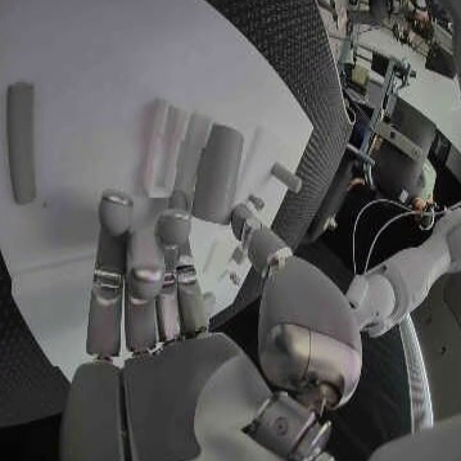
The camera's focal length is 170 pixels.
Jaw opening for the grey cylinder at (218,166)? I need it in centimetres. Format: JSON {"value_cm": 3.0}
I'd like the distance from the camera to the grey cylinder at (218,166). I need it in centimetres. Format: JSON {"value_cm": 12.2}
